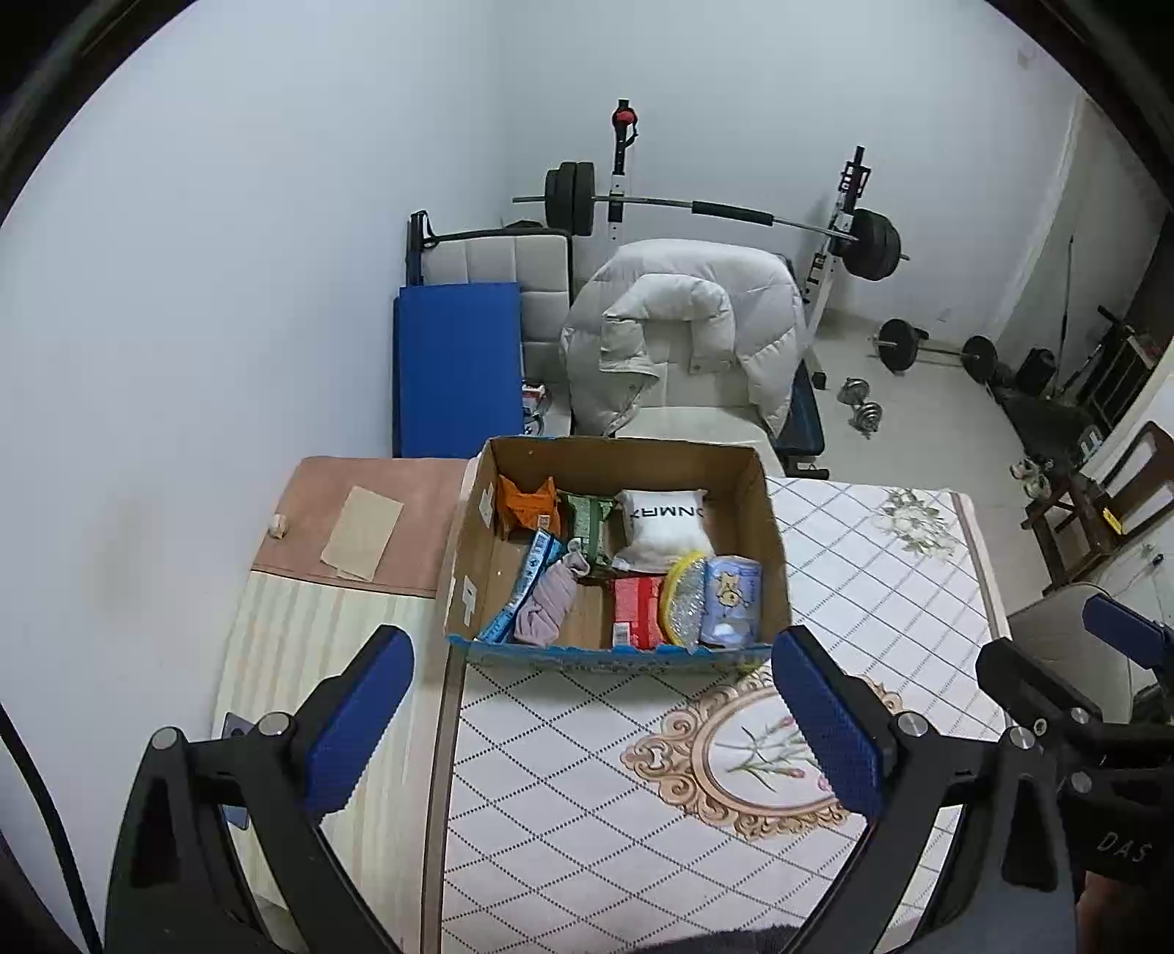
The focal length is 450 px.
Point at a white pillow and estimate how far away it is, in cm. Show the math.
Pixel: (663, 525)
Endpoints: (663, 492), (663, 573)
Apparent size = 573 - 492 = 81 px
Physical size ≈ 9.9 cm
Depth = focal length * physical size / apparent size = 450 * 9.9 / 81 = 55.0 cm
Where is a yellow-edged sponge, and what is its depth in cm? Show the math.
Pixel: (678, 602)
Endpoints: (659, 595), (704, 602)
Apparent size = sqrt((704 - 659)^2 + (602 - 595)^2) = 46 px
Physical size ≈ 5.0 cm
Depth = focal length * physical size / apparent size = 450 * 5.0 / 46 = 48.9 cm
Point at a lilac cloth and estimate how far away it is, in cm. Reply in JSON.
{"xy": [547, 606], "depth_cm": 47.2}
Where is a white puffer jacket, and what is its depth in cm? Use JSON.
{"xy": [709, 297], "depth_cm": 89.1}
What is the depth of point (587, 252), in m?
1.775
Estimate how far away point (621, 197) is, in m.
1.507
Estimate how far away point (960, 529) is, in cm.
58.7
